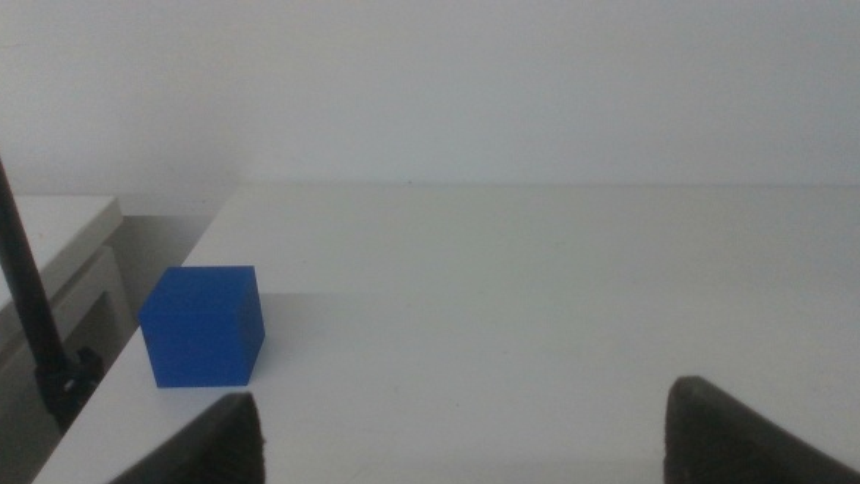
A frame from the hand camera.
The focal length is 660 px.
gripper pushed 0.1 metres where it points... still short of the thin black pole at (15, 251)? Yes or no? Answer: yes
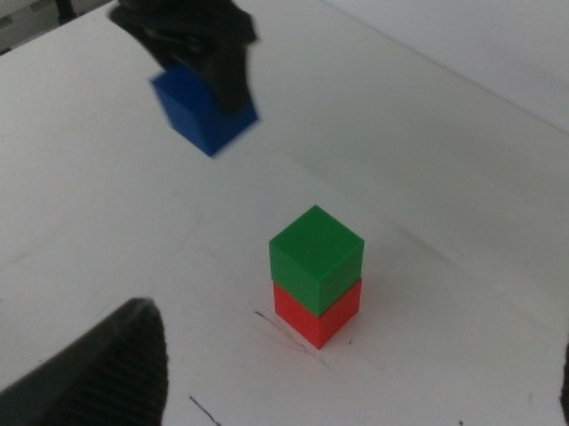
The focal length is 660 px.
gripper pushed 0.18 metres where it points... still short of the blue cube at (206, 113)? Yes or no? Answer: yes
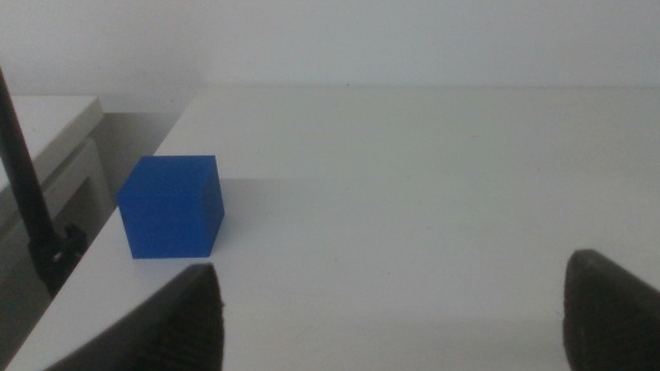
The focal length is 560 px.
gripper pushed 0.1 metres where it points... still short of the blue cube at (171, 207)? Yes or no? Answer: yes
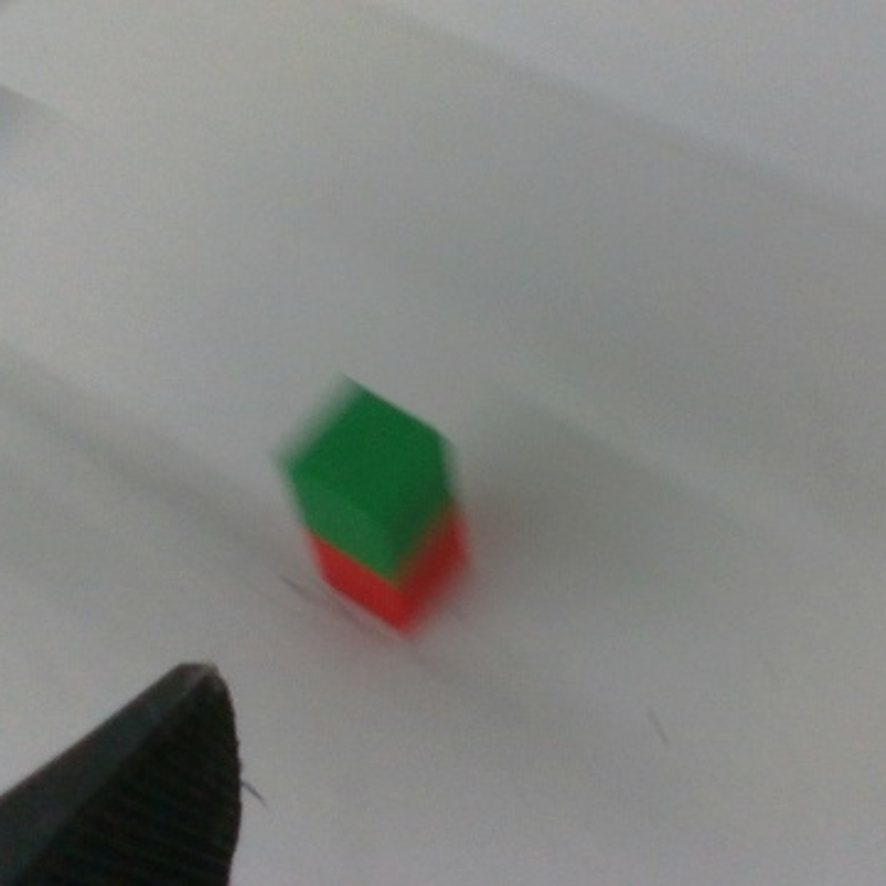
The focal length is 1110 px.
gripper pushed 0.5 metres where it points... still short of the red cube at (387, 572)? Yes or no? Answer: no
